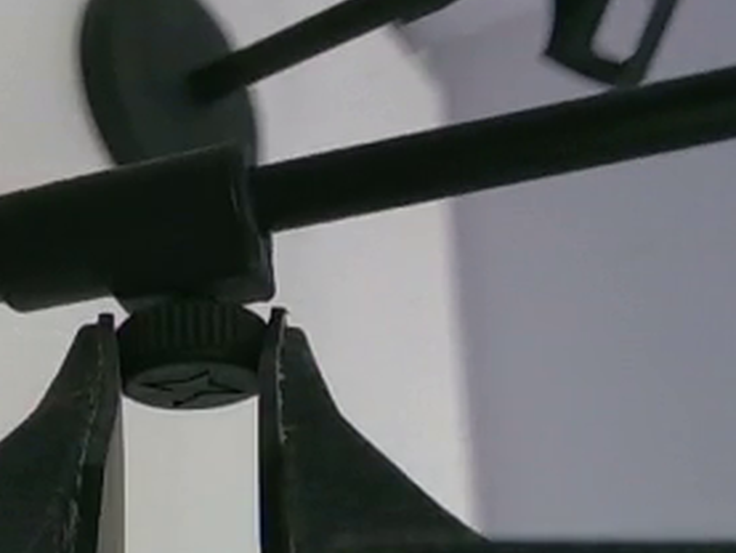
How far is the surface at (x=62, y=341) from where the picture was taken?
Answer: about 36.7 centimeters
Now find how far the surface at (x=365, y=232) is from the surface at (x=62, y=341).
Answer: about 27.7 centimeters
How far is the surface at (x=221, y=485) from where the picture was taken?
Answer: about 9.0 centimeters
Is the distance from the camera to the surface at (x=136, y=283) greater than the distance to the surface at (x=490, y=479)?
Answer: nope
